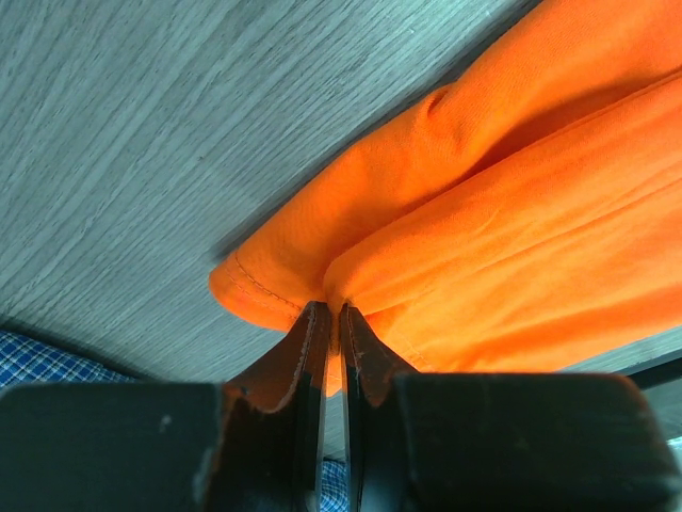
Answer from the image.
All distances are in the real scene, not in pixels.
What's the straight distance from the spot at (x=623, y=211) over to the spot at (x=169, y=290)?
17.8cm

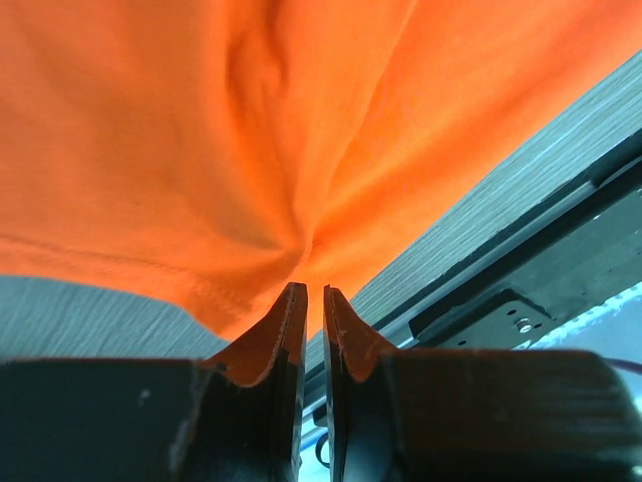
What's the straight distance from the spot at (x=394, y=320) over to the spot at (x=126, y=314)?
16.7cm

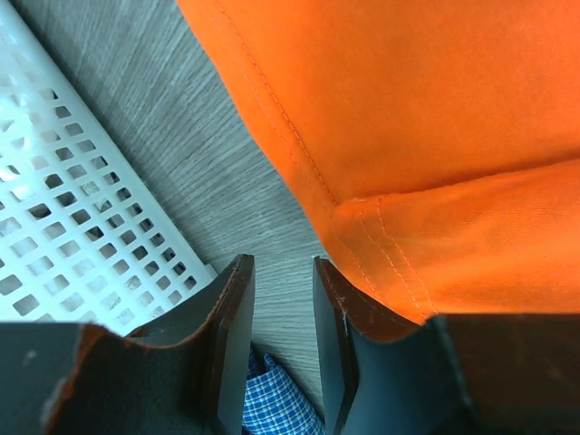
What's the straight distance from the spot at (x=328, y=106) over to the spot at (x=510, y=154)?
5.5cm

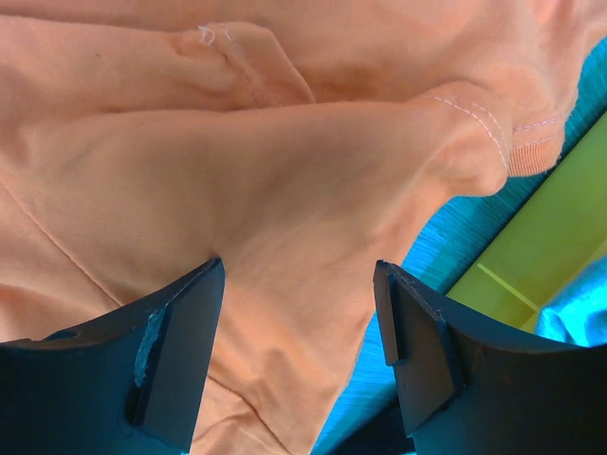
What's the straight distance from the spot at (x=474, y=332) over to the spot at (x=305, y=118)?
8.4cm

